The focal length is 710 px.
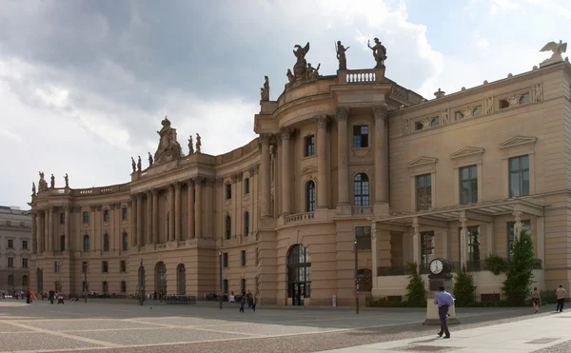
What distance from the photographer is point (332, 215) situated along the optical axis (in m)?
56.2

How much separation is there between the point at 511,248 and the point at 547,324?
20.6 m

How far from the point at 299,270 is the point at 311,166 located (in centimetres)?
871

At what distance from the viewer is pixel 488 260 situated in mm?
45344

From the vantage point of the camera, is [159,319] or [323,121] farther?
[323,121]

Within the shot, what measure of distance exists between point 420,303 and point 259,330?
20.6 metres

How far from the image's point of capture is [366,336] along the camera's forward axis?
25.4m

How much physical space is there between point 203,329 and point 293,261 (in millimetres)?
28305

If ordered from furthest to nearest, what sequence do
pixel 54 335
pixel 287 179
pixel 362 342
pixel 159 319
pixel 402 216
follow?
pixel 287 179, pixel 402 216, pixel 159 319, pixel 54 335, pixel 362 342

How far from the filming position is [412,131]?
55.7 meters

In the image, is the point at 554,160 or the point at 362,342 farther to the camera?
the point at 554,160

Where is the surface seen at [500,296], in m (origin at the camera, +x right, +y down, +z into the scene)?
(13.44, 7.51, 44.22)

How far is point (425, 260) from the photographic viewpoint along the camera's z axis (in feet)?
174

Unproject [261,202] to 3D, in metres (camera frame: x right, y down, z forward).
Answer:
(-2.23, 2.36, 64.81)

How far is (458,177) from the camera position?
5209 centimetres

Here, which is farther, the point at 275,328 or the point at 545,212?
the point at 545,212

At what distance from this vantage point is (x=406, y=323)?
107 feet

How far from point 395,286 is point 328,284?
636cm

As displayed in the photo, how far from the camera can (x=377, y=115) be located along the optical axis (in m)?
56.2

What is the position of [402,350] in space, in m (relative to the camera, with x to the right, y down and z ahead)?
(3.27, 4.89, 19.81)

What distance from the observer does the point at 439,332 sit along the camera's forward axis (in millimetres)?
24266

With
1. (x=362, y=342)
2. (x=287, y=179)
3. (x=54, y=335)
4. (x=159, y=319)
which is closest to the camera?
(x=362, y=342)

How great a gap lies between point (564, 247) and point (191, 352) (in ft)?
104
